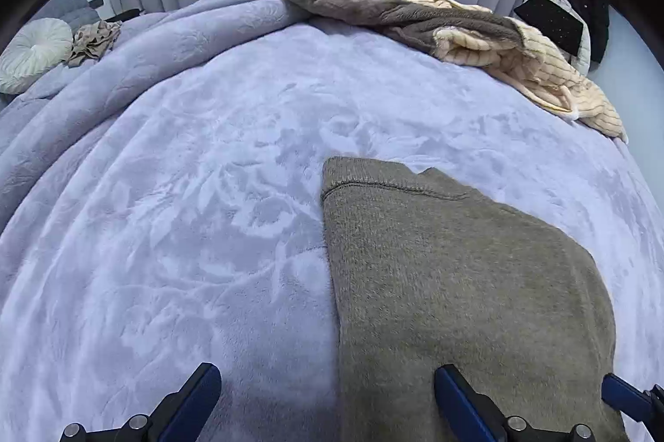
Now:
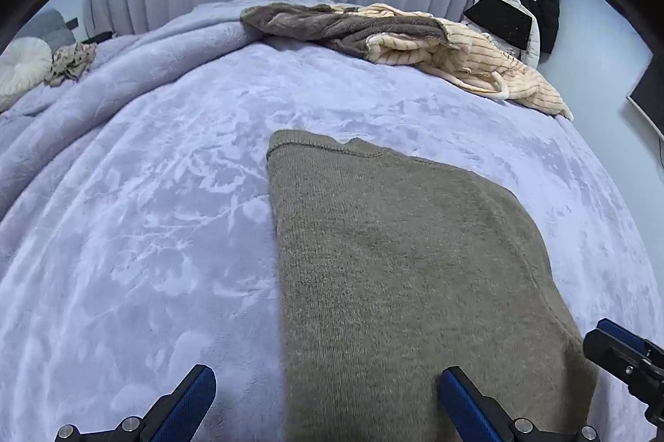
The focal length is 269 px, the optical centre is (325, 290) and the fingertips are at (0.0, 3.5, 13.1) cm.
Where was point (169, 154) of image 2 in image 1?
[191, 166]
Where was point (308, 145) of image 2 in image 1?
[378, 185]
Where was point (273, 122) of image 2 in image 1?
[330, 132]
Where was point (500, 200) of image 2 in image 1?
[585, 275]
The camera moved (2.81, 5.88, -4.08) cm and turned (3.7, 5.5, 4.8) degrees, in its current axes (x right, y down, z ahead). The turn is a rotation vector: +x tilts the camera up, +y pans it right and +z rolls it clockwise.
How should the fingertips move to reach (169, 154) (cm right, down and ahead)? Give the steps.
Same point in image 1: (191, 166)
Lens distortion: too large to triangulate
Depth: about 20.0 cm
Right of the camera: about -14.9 cm
Down from the camera: about -12.9 cm
From the fingertips = (right, down, depth) - fingertips = (-14.9, -12.9, 20.0) - (0.0, 3.5, 13.1) = (-14.9, -16.4, 6.9) cm
Between the fingers? no
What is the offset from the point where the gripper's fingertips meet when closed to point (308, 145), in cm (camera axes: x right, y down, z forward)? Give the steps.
Same point in image 1: (378, 185)
Lens distortion: too large to triangulate
Depth: about 19.0 cm
Right of the camera: about -1.3 cm
Down from the camera: about -11.4 cm
From the fingertips = (right, down, depth) - fingertips = (-1.3, -11.4, 19.0) - (0.0, 3.5, 13.1) = (-1.3, -14.9, 5.9) cm
Between the fingers? no
